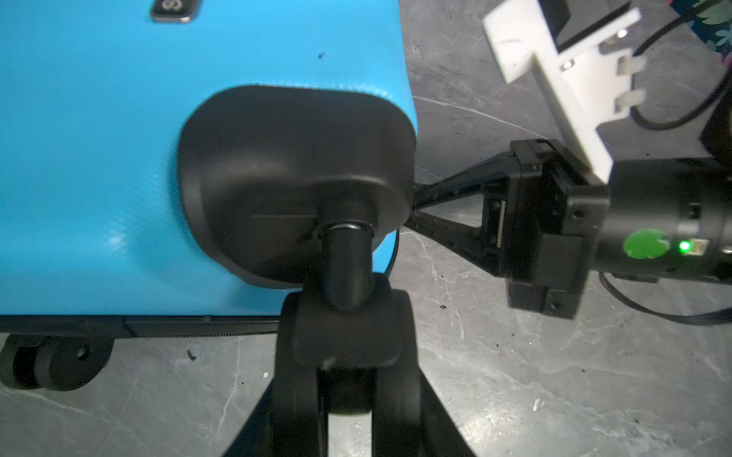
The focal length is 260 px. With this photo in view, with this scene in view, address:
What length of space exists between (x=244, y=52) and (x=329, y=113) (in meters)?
0.04

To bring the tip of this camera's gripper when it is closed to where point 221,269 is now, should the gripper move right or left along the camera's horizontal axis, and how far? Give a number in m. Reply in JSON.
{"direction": "left", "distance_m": 0.052}

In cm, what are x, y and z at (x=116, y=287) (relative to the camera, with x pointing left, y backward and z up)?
(9.3, -10.0, -2.1)

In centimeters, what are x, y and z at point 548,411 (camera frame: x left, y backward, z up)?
(-18.9, -24.8, -16.5)

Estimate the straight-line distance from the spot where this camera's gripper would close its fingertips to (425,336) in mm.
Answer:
195

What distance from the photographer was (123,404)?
0.785 feet

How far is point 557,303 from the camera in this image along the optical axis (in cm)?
12.7

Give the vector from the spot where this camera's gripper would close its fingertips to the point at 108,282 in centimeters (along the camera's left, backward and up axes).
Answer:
(9.3, -0.4, 3.2)

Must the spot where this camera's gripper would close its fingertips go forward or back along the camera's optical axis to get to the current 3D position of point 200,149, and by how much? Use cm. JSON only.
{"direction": "back", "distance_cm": 1.8}

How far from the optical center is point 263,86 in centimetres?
8.4

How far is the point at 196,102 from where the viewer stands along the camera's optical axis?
86 mm

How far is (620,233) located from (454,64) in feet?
1.17

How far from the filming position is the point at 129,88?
0.09 metres

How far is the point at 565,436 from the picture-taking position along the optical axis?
24.2 centimetres

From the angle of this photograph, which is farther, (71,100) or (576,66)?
(576,66)

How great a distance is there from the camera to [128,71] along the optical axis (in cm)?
9.2

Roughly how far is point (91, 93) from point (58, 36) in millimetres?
37

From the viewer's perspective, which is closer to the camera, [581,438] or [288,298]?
[288,298]

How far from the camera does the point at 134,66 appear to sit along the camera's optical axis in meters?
0.09

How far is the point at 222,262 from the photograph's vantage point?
0.299 ft

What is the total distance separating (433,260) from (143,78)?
10.70 inches

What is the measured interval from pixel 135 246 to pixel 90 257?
1.6 centimetres

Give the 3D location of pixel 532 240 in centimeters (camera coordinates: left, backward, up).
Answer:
(-8.8, -12.6, -0.5)

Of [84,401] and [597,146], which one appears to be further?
[84,401]

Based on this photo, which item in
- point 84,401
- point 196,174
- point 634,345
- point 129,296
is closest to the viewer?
point 196,174

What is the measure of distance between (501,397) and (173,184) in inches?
12.30

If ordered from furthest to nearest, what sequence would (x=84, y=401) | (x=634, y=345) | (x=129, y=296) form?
(x=634, y=345), (x=84, y=401), (x=129, y=296)
